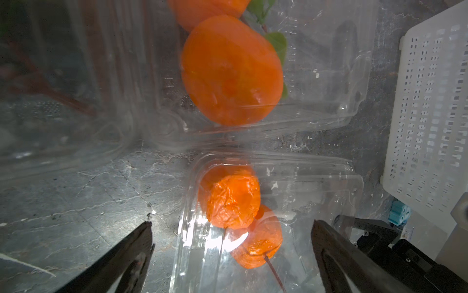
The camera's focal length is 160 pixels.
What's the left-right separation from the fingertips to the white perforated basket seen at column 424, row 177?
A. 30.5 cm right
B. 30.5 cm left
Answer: A
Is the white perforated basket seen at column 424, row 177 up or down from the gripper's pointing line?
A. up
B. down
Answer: B
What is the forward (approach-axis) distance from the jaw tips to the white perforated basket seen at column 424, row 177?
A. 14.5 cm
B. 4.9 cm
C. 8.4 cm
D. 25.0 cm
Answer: A
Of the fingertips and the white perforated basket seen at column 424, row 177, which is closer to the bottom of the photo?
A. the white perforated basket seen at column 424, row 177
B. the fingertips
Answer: B
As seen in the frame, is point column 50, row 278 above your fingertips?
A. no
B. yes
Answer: A
